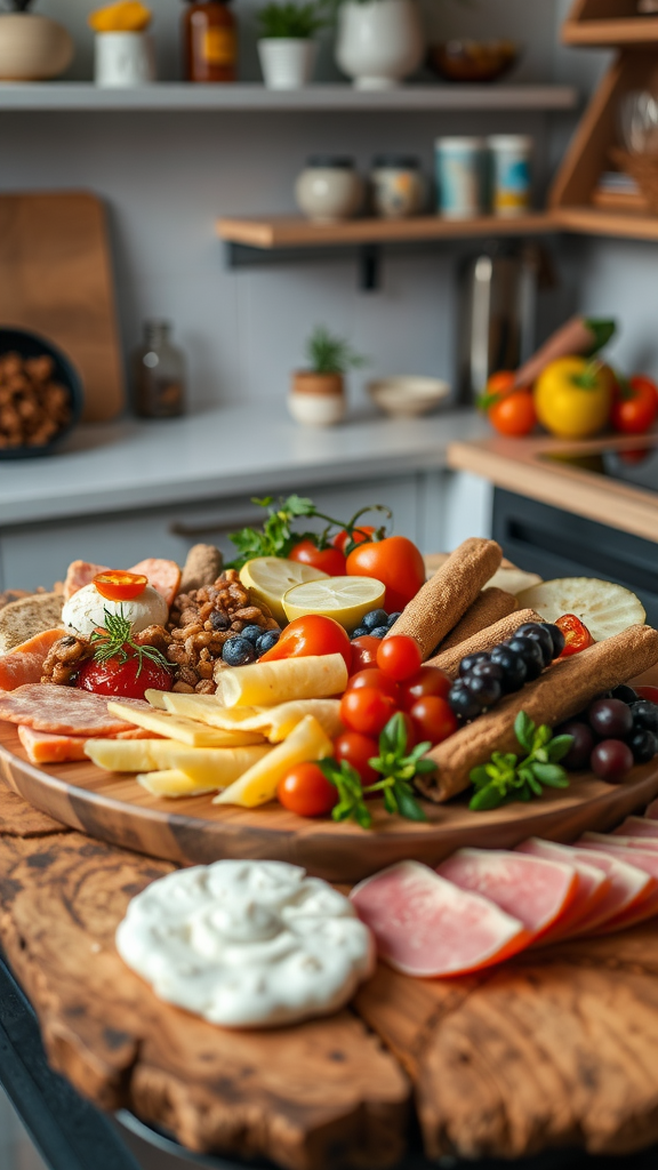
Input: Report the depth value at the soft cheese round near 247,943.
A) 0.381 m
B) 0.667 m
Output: B
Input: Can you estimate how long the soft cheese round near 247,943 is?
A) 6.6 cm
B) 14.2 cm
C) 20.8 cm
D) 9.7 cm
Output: D
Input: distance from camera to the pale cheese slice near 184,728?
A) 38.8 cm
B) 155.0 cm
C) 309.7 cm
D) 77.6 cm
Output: D
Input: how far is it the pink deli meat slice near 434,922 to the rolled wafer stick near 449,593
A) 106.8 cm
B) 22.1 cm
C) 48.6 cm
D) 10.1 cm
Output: B
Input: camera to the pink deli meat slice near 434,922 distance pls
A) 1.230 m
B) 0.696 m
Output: B
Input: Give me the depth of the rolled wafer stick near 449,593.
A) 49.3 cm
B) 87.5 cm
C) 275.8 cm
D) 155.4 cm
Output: B
